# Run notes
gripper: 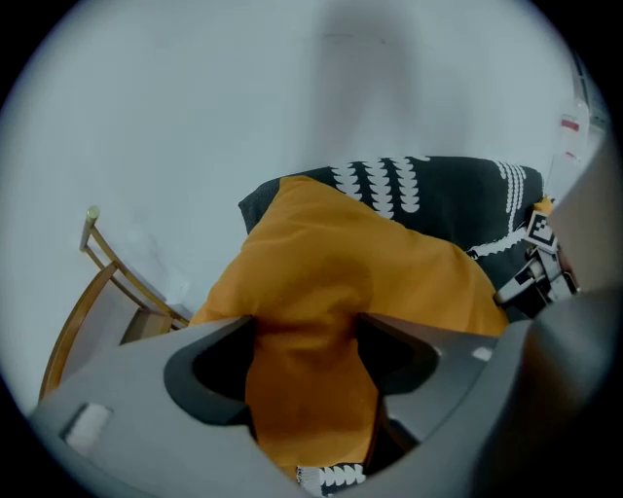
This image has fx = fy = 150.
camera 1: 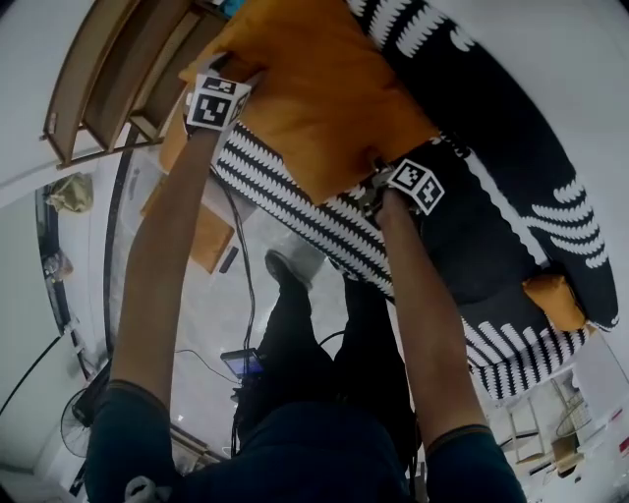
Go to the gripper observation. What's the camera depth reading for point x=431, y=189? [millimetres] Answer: Approximately 271 mm.
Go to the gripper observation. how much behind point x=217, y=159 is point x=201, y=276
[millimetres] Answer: Approximately 224 mm.
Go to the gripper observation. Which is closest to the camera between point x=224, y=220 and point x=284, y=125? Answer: Point x=284, y=125.
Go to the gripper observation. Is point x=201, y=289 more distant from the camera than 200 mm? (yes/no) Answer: Yes.
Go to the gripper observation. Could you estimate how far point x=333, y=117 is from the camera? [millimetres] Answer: Approximately 239 mm.
